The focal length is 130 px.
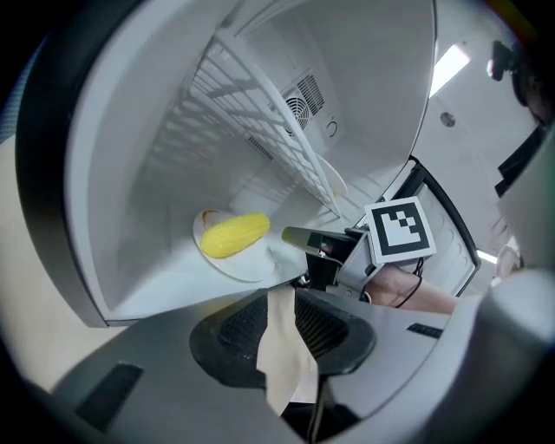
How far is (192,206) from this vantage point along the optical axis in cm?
19.6

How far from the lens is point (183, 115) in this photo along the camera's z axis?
0.134 metres

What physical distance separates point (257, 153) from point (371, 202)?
28.7 centimetres

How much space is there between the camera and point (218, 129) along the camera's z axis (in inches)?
7.08

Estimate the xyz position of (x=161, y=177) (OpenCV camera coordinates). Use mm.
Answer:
(-193, -76, 167)

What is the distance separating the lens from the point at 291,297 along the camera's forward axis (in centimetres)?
30.0

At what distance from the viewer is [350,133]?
31.0cm

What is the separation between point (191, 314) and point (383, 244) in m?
0.160

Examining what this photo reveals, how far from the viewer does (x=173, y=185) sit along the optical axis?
18.8 cm

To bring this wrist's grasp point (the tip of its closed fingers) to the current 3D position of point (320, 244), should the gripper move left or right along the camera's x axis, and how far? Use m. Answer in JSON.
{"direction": "right", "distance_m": 0.044}

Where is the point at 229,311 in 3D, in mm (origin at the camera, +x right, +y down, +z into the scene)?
(-30, 54, 68)

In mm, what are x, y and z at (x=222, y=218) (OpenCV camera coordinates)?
(-108, -10, 240)

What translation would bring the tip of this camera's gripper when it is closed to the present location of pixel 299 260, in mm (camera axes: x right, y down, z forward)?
(47, 46, 230)

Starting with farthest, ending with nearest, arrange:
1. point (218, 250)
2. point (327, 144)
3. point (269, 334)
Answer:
1. point (327, 144)
2. point (269, 334)
3. point (218, 250)

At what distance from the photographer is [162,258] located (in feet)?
0.335

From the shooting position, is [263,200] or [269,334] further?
[263,200]

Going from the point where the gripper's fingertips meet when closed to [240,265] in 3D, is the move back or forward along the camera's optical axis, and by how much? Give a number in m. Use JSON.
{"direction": "forward", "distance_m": 0.070}

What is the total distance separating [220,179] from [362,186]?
0.333m

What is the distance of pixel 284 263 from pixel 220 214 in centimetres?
17.4

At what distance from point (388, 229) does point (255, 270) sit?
0.183 m

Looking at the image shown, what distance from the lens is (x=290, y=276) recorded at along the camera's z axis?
0.271m

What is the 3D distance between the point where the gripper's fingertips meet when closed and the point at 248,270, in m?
0.093

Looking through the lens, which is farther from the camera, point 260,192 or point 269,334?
point 260,192

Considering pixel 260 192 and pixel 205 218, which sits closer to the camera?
pixel 205 218

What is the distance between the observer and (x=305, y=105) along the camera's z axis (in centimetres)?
21.9

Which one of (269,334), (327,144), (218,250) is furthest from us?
(327,144)
